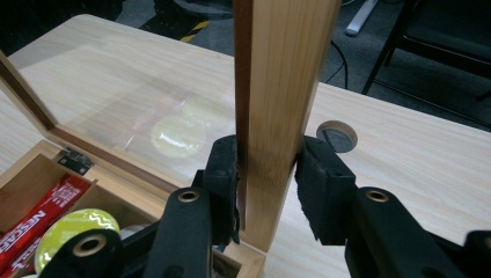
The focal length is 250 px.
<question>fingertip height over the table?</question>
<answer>I'd estimate 164 mm.</answer>
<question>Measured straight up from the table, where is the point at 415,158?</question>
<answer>It's 0 mm up.</answer>
